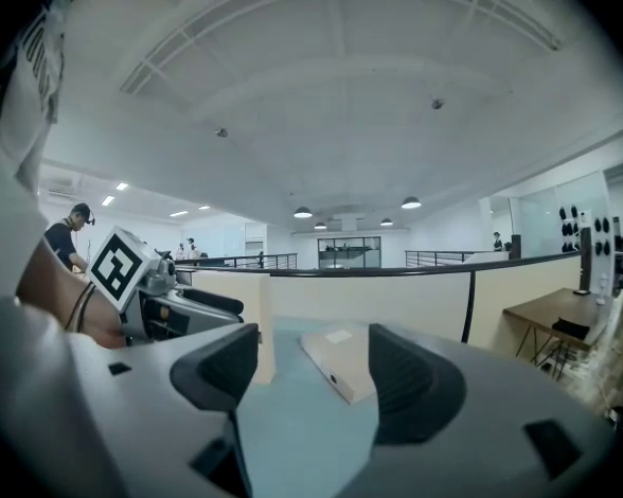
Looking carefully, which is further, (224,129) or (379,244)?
(379,244)

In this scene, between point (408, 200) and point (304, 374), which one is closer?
point (304, 374)

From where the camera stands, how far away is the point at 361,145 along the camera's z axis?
312.9 cm

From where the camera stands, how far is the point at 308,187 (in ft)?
16.395

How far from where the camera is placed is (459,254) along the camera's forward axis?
348.2 cm

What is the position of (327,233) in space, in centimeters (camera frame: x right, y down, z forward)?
(78.1, -72.8, 746.3)

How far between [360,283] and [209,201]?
349.5 cm

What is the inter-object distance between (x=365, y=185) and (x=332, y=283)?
195.28 inches

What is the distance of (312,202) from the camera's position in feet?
20.278

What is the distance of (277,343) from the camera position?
1.951 feet

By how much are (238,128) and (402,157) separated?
3.798 metres

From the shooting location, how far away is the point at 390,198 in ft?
18.683

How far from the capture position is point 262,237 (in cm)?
593.0

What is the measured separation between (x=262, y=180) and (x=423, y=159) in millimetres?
4523

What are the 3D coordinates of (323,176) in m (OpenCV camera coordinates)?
(0.363, -2.151, 4.439)

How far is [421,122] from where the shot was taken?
219.0 cm

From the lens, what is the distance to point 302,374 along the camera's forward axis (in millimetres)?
421

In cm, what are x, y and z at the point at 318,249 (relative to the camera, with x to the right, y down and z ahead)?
(33.4, 2.6, 761.1)

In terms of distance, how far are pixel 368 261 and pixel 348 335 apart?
23.498 feet

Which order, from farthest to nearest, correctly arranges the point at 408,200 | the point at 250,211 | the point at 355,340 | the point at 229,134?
the point at 250,211 > the point at 408,200 > the point at 229,134 > the point at 355,340

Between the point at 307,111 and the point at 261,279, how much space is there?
3147 mm

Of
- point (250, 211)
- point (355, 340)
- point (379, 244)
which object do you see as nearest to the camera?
point (355, 340)

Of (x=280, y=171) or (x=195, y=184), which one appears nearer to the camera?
(x=195, y=184)
